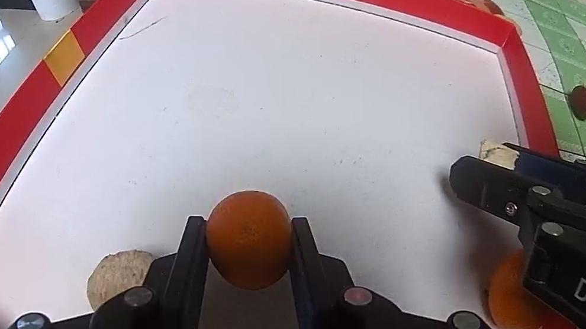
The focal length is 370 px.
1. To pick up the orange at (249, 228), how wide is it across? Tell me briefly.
roughly 1.0 in
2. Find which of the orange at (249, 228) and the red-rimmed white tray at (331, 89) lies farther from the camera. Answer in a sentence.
The red-rimmed white tray is the more distant one.
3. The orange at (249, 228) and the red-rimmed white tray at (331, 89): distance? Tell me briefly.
4.2 in
